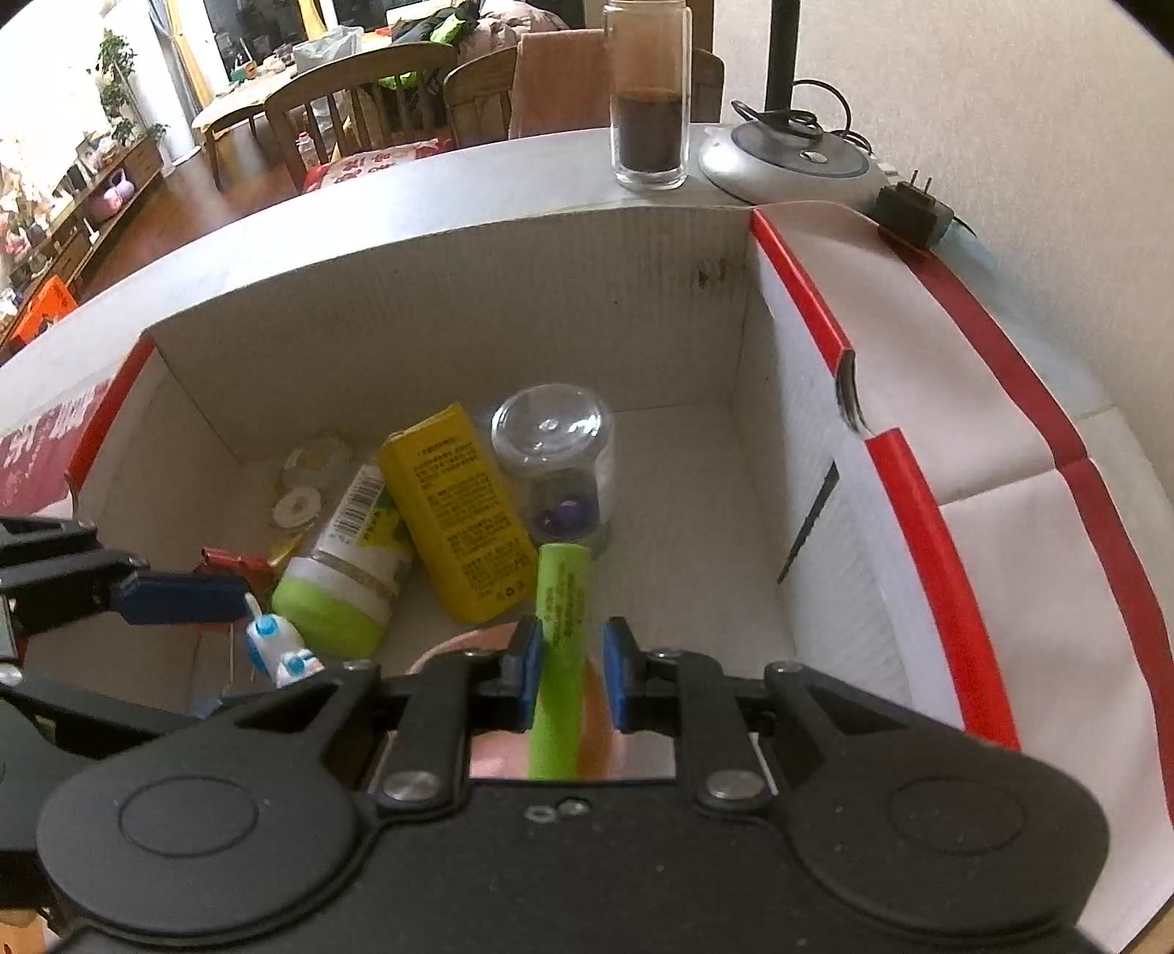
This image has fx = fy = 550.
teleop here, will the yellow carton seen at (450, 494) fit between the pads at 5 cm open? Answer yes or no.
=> Yes.
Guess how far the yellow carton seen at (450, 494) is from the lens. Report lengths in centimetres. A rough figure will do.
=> Approximately 18 cm.
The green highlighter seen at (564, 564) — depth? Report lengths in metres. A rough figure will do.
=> Approximately 0.15 m.
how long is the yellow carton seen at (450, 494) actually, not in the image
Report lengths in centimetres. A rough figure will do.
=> Approximately 7 cm.
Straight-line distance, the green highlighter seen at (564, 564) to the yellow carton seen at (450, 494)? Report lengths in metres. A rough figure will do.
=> Approximately 0.05 m.
